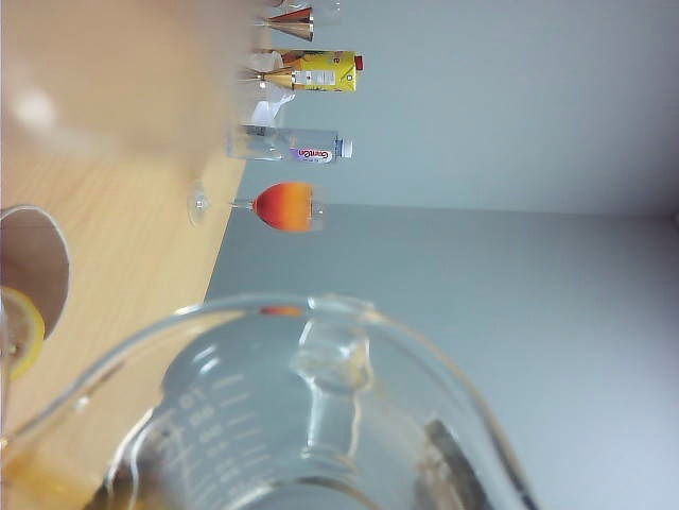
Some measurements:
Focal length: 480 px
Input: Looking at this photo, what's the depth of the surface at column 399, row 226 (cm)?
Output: 251 cm
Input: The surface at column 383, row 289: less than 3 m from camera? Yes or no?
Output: yes
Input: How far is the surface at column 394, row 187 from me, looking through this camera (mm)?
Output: 2511 mm
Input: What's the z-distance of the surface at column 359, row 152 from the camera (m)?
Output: 2.36 m
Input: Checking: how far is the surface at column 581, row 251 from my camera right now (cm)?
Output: 235 cm
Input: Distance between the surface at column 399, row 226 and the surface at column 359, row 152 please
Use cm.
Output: 44 cm
